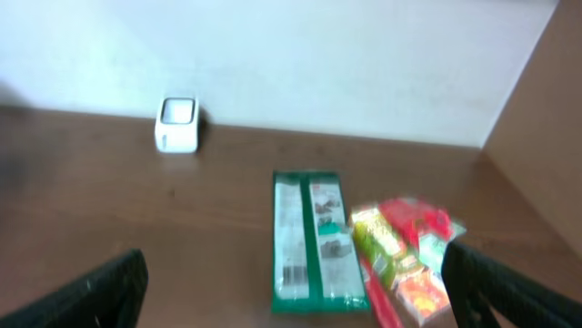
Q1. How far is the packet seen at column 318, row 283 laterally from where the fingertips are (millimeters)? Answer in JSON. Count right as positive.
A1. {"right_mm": 43}

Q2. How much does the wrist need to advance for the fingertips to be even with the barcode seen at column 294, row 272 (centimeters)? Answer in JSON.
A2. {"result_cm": 25.9}

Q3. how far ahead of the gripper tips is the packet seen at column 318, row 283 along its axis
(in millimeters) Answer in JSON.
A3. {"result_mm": 244}

